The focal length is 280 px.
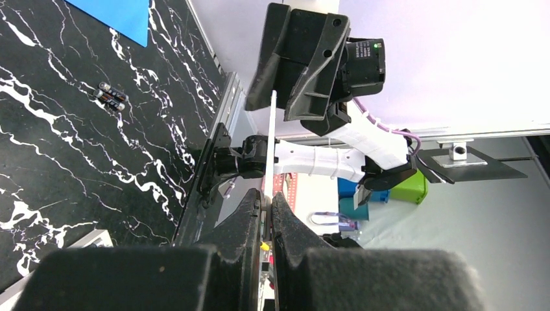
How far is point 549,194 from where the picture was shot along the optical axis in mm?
2479

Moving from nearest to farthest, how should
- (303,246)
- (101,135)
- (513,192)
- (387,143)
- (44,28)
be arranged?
1. (303,246)
2. (44,28)
3. (101,135)
4. (387,143)
5. (513,192)

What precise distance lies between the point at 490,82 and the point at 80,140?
896mm

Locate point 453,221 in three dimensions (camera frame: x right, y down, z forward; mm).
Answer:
(1695, 583, 2560)

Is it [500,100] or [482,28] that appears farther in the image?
[500,100]

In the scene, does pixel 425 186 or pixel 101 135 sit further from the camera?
pixel 425 186

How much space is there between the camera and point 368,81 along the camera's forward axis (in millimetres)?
344

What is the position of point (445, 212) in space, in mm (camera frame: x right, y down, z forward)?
(1658, 515, 2616)

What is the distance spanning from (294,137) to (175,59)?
49.8 cm

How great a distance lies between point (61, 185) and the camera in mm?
305

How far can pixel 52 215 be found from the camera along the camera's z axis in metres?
0.294

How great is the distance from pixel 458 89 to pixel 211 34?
2.171 feet

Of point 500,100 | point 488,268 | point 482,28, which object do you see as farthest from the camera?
point 488,268

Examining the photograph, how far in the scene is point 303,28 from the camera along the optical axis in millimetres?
273

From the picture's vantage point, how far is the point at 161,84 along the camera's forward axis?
1.590 ft

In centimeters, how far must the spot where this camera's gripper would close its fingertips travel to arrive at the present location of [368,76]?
25.6

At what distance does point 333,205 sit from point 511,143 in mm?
2059

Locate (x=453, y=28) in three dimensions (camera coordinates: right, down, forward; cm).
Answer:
(40.4, -28.6, 60.8)

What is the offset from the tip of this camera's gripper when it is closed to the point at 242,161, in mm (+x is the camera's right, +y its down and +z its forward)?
(-57, -10, 455)

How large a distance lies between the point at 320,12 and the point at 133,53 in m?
0.300

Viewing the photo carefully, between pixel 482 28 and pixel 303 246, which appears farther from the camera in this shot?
pixel 482 28

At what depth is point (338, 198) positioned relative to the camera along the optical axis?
2.780 m

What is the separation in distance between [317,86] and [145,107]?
30.0 centimetres

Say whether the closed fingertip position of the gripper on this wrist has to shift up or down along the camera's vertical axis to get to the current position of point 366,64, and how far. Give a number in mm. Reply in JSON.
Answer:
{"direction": "up", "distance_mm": 131}

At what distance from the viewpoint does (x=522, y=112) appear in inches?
31.05

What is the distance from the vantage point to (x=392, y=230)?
8.796 feet

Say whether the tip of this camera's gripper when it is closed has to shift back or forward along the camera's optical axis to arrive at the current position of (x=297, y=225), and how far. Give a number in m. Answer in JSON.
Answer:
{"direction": "back", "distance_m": 0.058}
